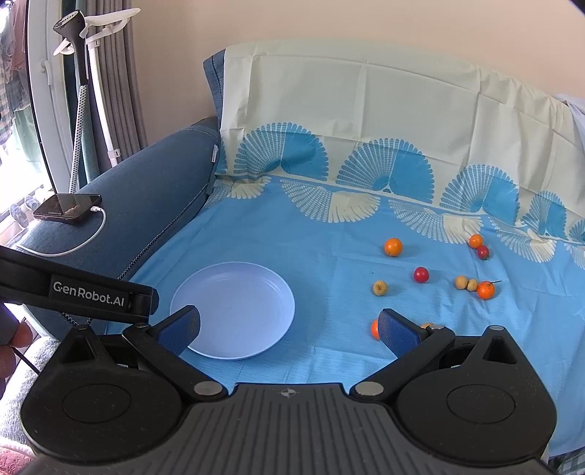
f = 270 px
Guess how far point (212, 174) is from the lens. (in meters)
0.741
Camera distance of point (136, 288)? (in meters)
0.127
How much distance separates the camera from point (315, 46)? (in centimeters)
57.9
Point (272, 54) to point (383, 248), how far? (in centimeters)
57.9
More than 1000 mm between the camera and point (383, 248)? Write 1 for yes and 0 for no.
0
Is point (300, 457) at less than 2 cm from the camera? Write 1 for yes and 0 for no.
0
